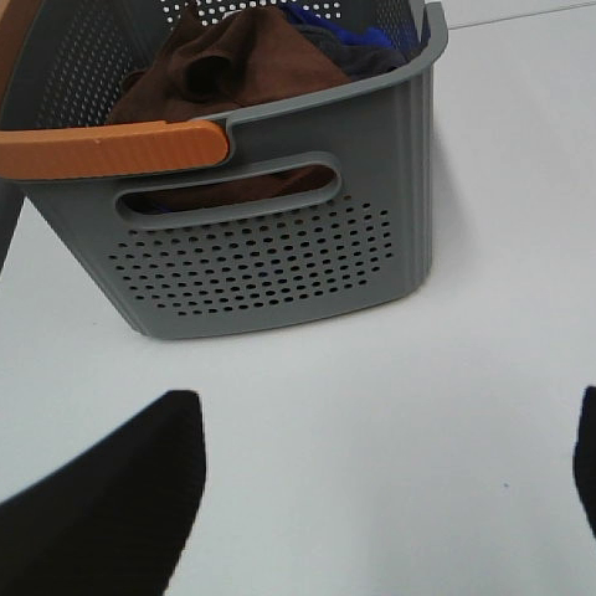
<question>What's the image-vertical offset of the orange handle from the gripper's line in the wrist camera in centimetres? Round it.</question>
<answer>2 cm up</answer>
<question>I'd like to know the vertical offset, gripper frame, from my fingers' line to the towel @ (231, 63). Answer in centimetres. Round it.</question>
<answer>5 cm up</answer>
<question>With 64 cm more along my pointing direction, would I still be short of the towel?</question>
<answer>no</answer>
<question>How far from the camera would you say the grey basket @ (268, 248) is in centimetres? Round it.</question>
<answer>37 cm</answer>
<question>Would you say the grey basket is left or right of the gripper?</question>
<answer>left</answer>
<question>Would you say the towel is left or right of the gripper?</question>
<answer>left</answer>
